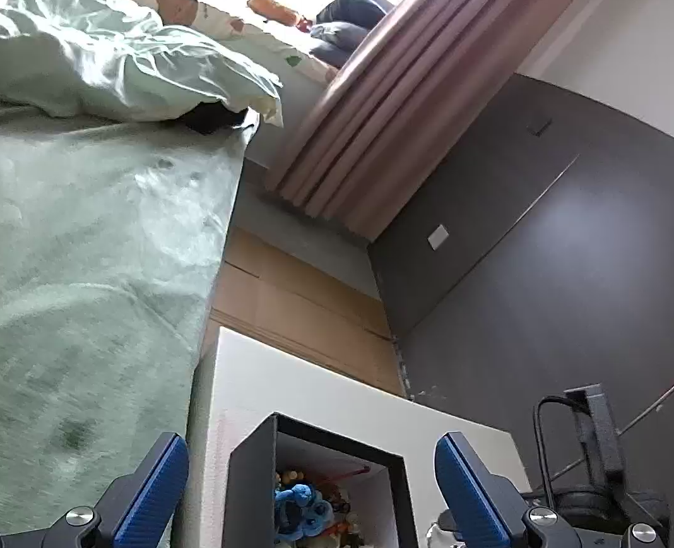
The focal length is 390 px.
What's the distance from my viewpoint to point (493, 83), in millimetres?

1485 mm.

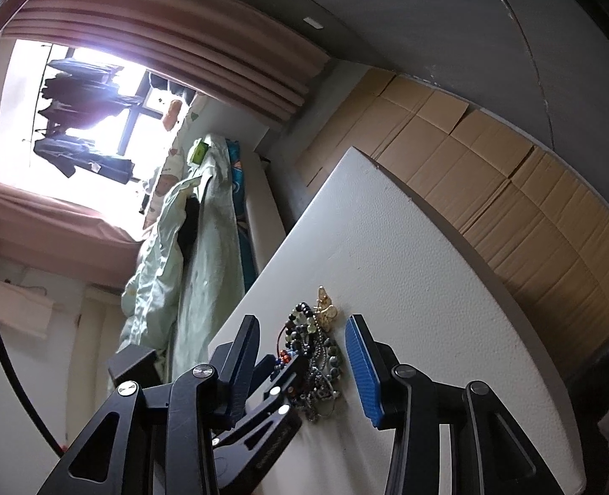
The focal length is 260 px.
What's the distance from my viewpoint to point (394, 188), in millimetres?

204 mm.

